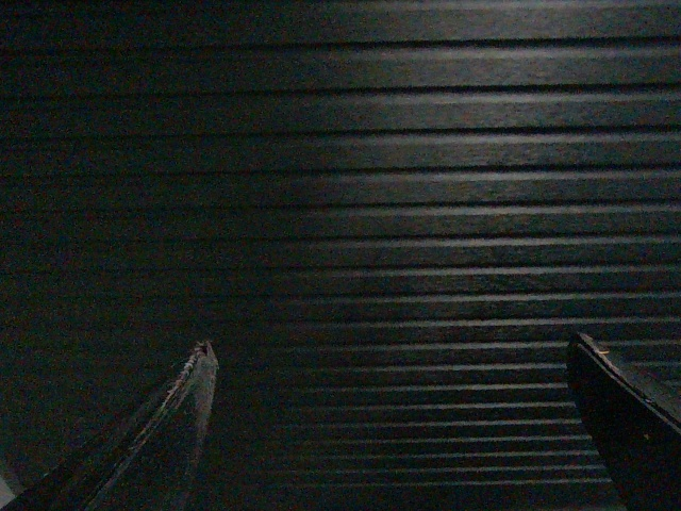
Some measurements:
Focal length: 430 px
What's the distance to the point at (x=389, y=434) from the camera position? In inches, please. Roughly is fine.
15
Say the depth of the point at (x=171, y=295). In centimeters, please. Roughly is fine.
30
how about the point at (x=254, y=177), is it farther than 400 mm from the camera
no
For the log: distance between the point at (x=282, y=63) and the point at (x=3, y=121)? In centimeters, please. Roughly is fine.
16
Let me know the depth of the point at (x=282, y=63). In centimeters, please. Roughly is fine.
23
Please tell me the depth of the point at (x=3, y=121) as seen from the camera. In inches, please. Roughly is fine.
10
